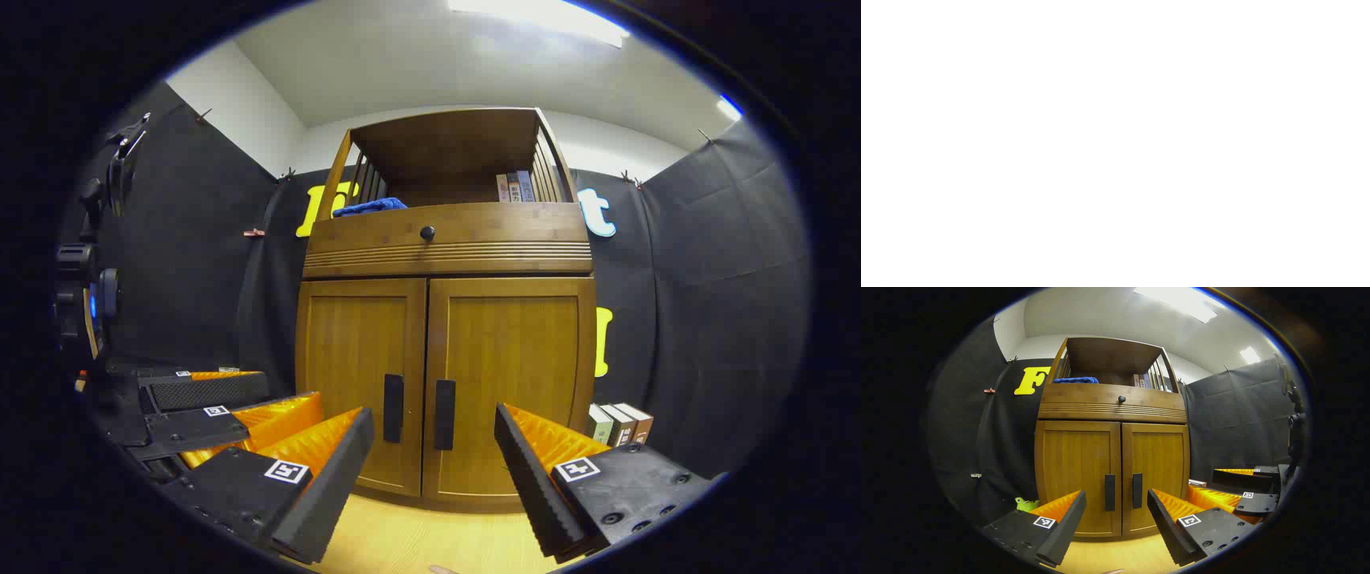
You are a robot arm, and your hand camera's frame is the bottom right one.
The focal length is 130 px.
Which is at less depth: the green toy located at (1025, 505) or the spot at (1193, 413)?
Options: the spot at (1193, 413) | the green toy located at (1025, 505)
the green toy located at (1025, 505)
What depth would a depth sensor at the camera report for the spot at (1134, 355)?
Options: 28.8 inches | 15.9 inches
28.8 inches
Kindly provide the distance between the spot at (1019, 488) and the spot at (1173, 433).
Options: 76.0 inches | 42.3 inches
42.3 inches
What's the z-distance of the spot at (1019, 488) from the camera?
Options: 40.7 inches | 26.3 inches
26.3 inches
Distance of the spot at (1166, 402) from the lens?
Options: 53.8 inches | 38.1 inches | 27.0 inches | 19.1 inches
19.1 inches
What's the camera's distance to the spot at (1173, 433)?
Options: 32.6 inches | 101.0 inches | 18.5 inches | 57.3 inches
18.5 inches
